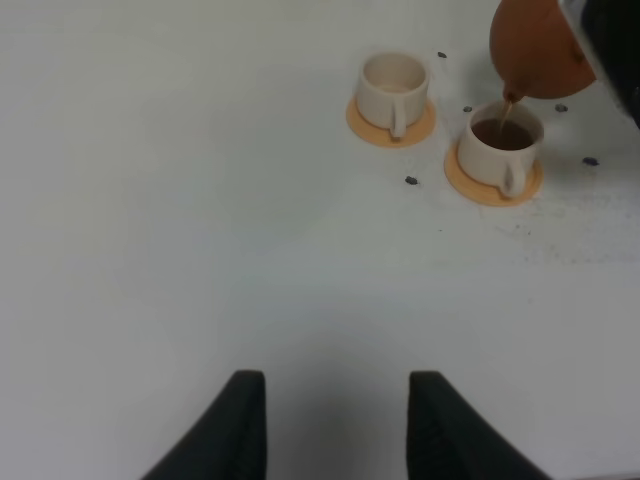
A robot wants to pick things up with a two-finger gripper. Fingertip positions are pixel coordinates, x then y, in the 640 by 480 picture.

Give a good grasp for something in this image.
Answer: [[344, 90], [439, 97]]

